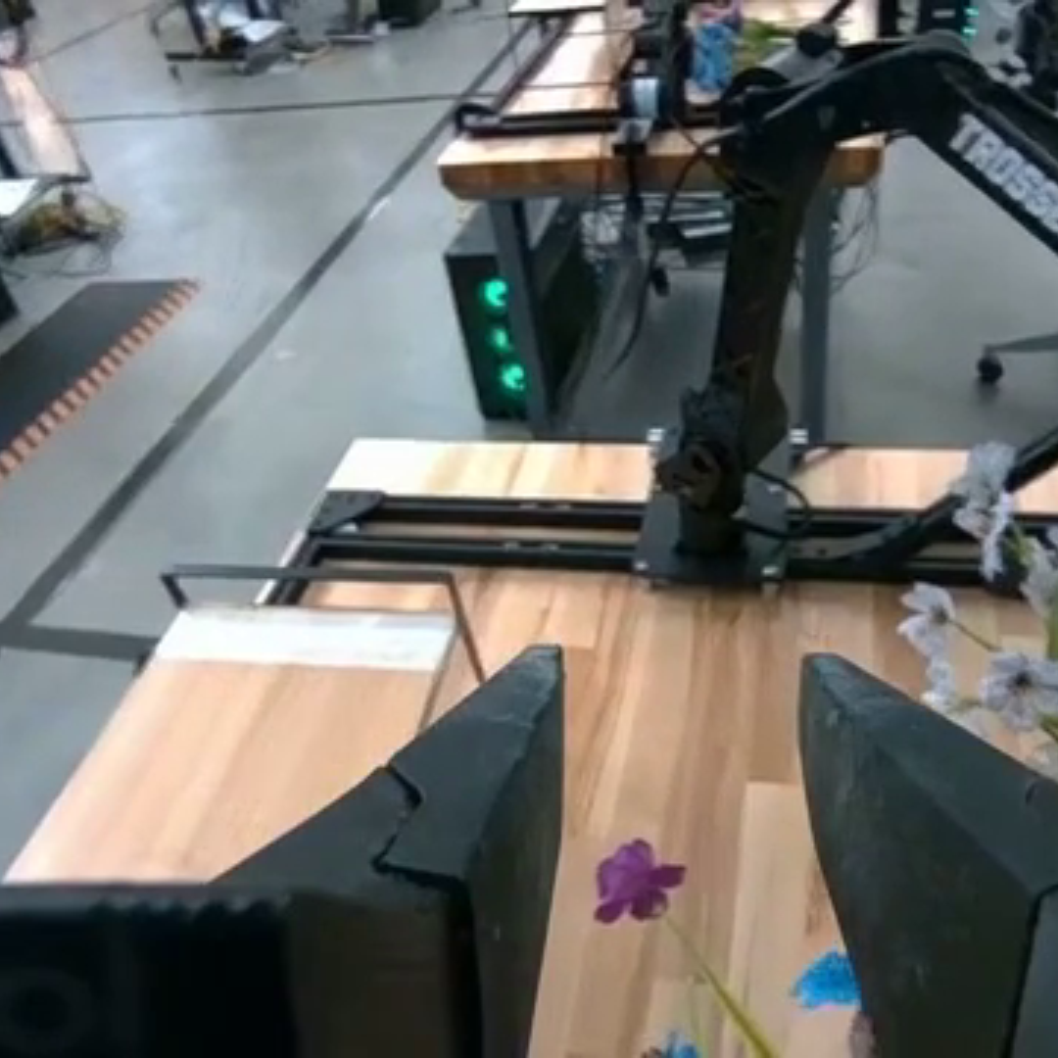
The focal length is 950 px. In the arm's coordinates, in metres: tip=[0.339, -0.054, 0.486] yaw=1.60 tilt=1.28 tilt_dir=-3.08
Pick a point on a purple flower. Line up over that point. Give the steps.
Purple flower: pixel (639, 880)
Where the gripper would land: below the image
Error right in the image ≈ -0.021 m
Error up in the image ≈ 0.131 m
Image right, in the arm's axes = (cos(yaw), sin(yaw)) = (cos(1.60), sin(1.60)) = (-0.029, 1.000)
Image up, in the arm's axes = (-sin(yaw), cos(yaw)) = (-1.000, -0.029)
Move = error right × image right + error up × image up = -0.021 × (-0.029, 1.000) + 0.131 × (-1.000, -0.029) = (-0.130, -0.025) m
Goal = tip + move = (0.339, -0.054) + (-0.130, -0.025) = (0.209, -0.079) m
Distance to move = √((-0.130)² + (-0.025)²) = 0.132 m
Already lined up (within 0.02 m)? 0.132 ≥ 0.02, so no
